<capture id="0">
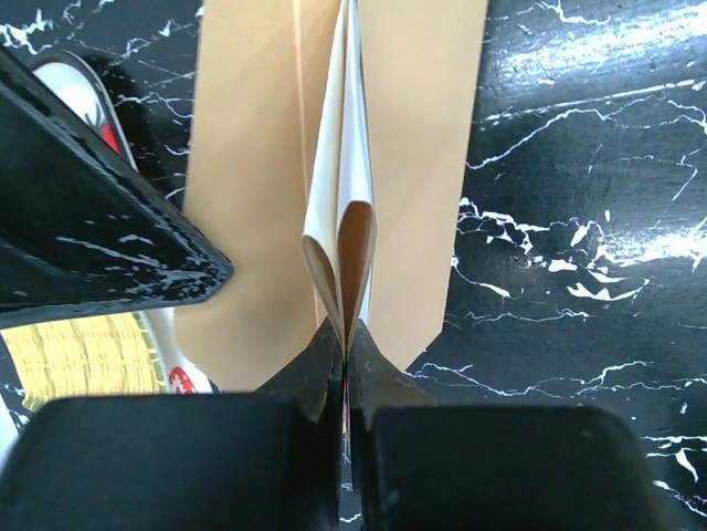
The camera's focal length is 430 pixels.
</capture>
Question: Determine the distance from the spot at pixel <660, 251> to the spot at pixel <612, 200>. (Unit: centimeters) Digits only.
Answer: 3.7

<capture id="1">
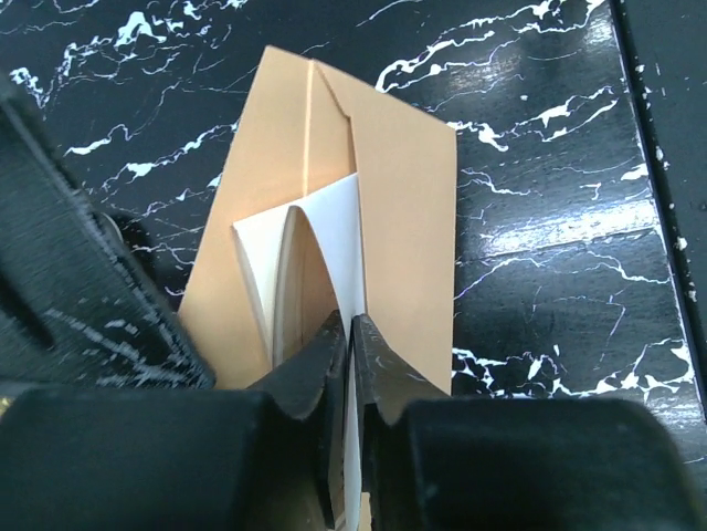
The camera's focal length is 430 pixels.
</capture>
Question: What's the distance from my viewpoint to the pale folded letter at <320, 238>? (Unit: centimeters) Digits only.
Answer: 14.0

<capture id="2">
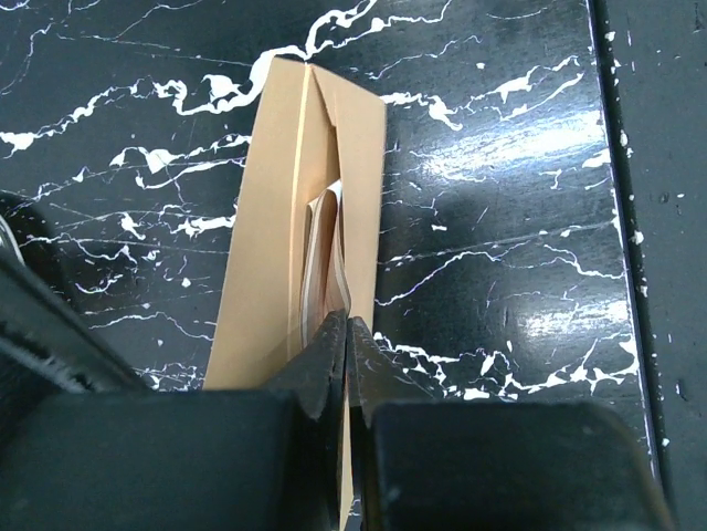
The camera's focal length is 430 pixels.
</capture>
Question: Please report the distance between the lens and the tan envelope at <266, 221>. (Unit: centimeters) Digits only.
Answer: 15.6

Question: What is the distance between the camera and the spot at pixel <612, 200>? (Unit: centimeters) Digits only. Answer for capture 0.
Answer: 22.5

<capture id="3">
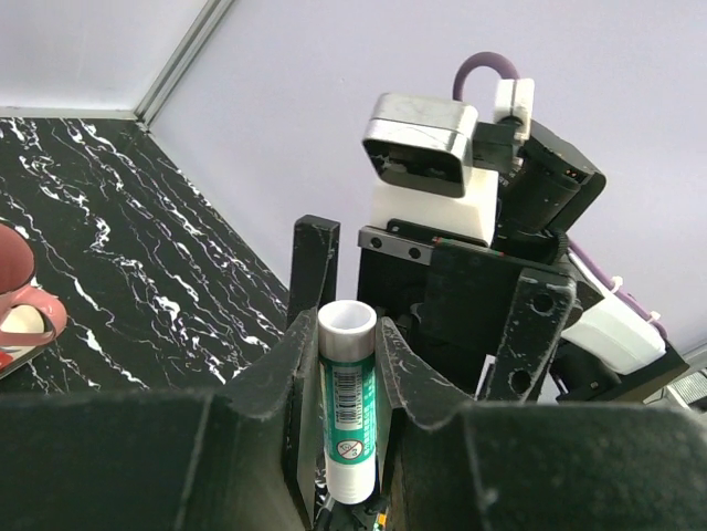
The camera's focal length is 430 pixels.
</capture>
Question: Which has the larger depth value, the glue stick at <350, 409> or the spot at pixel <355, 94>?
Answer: spot at pixel <355, 94>

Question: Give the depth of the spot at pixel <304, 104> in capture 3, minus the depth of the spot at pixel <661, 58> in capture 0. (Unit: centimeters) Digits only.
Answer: 60.3

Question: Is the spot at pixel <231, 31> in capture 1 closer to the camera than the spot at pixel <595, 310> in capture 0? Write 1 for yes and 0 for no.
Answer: 0

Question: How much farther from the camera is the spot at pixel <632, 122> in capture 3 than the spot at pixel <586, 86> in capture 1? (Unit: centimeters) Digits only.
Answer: 42.4

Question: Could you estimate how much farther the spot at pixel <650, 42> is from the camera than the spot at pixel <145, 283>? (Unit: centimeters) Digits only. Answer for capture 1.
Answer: 13.9

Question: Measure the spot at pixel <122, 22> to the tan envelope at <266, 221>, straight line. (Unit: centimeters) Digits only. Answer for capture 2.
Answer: 20.5

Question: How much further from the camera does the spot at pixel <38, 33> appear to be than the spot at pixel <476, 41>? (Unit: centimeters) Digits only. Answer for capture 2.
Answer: 5.5

